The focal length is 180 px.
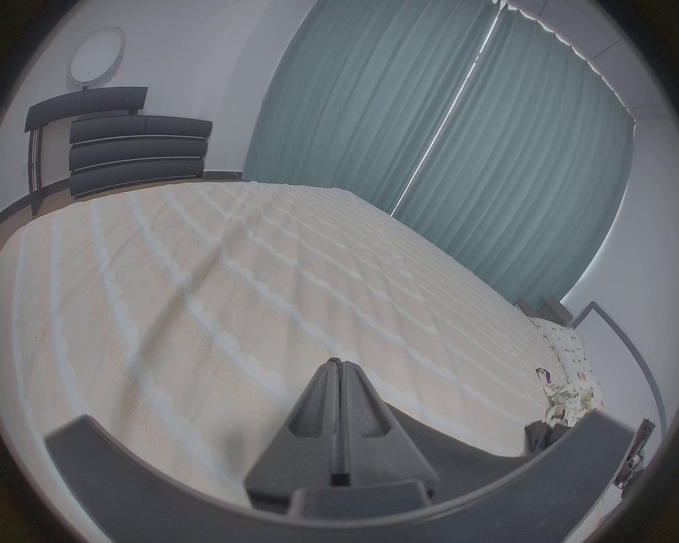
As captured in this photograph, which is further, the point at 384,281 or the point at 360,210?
the point at 360,210

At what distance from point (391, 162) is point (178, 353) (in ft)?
4.897

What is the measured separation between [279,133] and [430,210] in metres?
1.486

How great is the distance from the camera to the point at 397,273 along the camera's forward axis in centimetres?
42.9

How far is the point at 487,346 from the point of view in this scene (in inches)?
13.69

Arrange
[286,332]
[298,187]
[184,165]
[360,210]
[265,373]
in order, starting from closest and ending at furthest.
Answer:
[265,373] → [286,332] → [298,187] → [360,210] → [184,165]

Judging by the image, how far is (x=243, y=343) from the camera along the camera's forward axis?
0.157 m

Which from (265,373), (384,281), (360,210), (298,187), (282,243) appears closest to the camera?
(265,373)

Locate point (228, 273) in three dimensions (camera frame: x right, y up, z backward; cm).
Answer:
(-13.8, -0.2, -21.3)

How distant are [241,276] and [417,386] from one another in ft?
0.862

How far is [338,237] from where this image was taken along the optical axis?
448mm

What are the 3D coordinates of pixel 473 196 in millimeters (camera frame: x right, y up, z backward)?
(938, 522, -1043)

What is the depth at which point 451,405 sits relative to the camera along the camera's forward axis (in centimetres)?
18.9

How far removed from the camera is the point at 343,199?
33.21 inches

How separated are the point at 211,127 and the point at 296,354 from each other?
187.5 centimetres

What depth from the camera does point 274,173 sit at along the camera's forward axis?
1.607m

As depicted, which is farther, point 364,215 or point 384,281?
point 364,215

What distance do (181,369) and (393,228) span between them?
0.845 m

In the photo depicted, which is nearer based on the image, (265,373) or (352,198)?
(265,373)

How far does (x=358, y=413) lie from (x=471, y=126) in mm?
1608

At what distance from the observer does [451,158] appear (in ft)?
3.340

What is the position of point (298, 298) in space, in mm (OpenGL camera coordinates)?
(-50, -34, -234)

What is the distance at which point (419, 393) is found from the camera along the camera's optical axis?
19.0 centimetres
